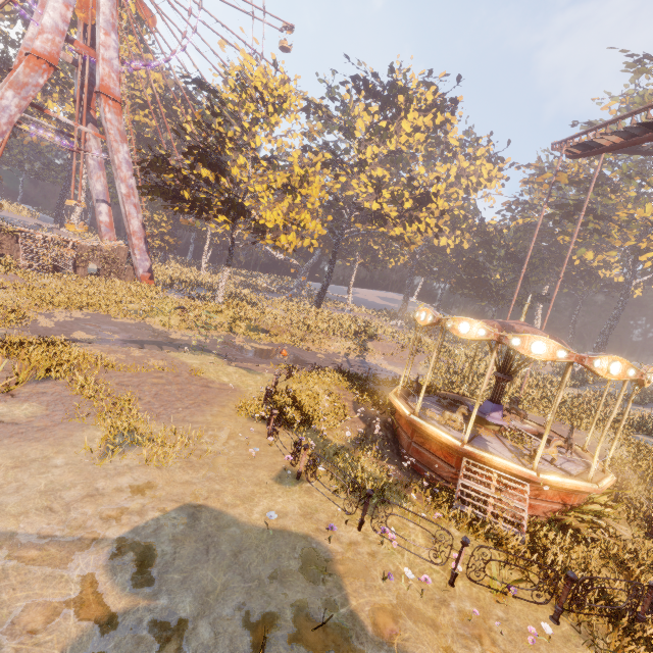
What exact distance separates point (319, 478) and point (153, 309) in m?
20.3

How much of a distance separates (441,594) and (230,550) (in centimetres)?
405

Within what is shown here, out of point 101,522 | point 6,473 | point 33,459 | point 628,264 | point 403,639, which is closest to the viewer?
point 403,639

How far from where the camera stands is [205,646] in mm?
4379

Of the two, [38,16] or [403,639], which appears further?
[38,16]

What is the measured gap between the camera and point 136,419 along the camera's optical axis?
9234 mm

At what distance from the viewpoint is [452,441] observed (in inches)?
401

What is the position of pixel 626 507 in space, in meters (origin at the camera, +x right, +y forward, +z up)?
(11.26, 12.23, -6.79)

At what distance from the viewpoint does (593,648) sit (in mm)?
5867

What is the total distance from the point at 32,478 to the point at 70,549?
211cm

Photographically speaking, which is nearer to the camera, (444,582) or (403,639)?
(403,639)

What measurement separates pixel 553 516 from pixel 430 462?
357 centimetres

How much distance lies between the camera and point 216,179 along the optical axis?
68.2 feet

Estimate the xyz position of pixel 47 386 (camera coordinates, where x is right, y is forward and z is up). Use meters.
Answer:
(-8.27, 9.67, -1.77)

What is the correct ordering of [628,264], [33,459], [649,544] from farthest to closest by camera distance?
[628,264], [649,544], [33,459]

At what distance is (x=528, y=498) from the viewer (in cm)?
888

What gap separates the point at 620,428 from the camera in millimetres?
10773

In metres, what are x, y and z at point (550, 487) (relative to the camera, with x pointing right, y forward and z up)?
(6.59, 9.60, -4.73)

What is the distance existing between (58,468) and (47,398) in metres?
3.30

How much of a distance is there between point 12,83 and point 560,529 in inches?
1512

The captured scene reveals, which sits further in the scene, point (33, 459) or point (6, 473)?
point (33, 459)

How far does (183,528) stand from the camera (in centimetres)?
614

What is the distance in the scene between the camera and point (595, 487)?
375 inches
